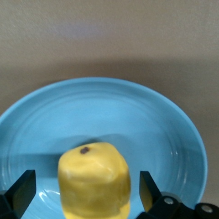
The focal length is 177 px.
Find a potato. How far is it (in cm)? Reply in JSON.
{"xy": [94, 180], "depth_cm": 13.6}
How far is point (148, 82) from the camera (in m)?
0.15
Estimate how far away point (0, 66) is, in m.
0.14
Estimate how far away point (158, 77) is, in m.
0.15
